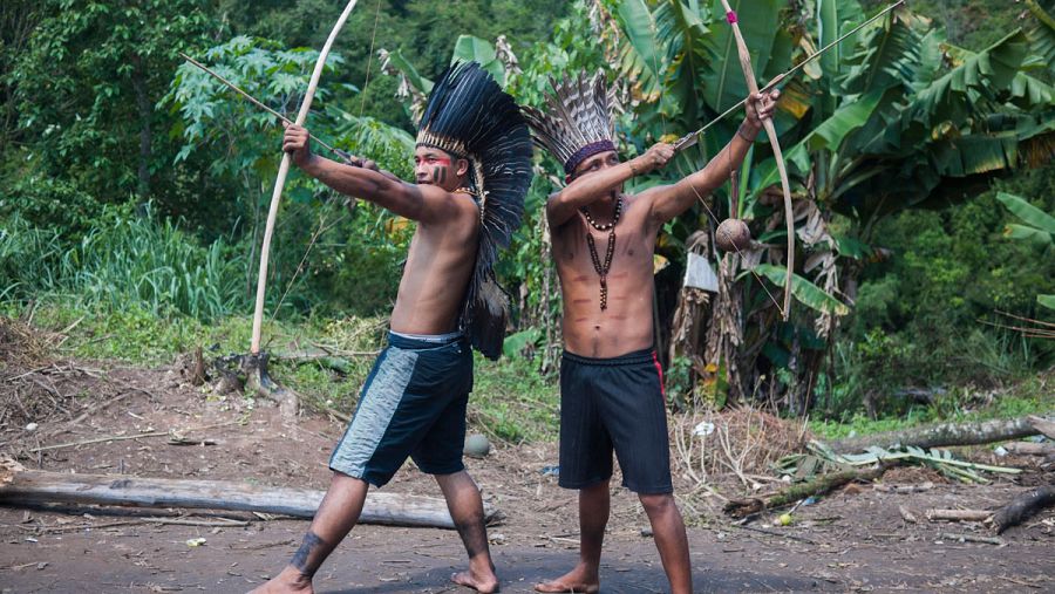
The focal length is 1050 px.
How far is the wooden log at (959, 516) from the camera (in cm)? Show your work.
Edge pixels: (925, 515), (992, 515)
True span ~ 38.3 cm
Span in the image = 992 - 925 = 67 px
Depth = focal length * true span / span in the image = 1050 * 38.3 / 67 = 600.2 cm
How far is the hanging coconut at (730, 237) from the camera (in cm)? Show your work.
Edge pixels: (714, 235), (751, 235)
True span ~ 15.3 cm
Span in the image = 751 - 714 = 37 px
Depth = focal length * true span / span in the image = 1050 * 15.3 / 37 = 434.2 cm
